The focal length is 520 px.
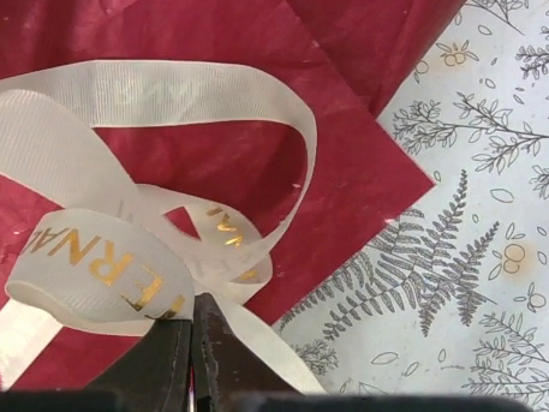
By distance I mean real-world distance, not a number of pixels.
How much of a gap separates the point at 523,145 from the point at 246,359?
0.20 meters

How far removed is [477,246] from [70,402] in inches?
9.69

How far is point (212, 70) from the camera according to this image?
0.19 meters

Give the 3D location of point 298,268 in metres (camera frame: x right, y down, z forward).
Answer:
(0.009, 0.027, 0.222)

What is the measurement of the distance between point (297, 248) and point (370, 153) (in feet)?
0.16

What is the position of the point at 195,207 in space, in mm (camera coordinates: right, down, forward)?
(-32, 1, 202)

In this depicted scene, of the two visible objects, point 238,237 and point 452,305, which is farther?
point 452,305

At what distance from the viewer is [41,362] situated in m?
0.21

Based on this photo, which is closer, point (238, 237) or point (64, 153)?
point (64, 153)

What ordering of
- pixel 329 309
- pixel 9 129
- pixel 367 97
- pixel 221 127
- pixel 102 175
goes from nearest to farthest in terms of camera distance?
1. pixel 9 129
2. pixel 102 175
3. pixel 221 127
4. pixel 367 97
5. pixel 329 309

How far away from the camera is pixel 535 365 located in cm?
25.5

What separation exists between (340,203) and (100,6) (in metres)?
0.12

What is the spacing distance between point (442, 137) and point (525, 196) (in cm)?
4.5

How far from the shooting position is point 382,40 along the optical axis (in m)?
0.22

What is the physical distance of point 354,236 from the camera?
22.3 centimetres

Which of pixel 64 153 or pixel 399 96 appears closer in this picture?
pixel 64 153

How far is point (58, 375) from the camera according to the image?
0.21m

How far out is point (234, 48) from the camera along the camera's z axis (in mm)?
190

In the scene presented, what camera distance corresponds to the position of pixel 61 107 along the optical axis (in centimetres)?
13.0

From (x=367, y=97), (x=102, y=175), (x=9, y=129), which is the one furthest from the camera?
(x=367, y=97)

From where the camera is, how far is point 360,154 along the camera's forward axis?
214 mm

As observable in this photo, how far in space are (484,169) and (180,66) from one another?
148 mm

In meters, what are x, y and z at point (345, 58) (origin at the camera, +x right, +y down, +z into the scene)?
(0.027, -0.058, 0.215)
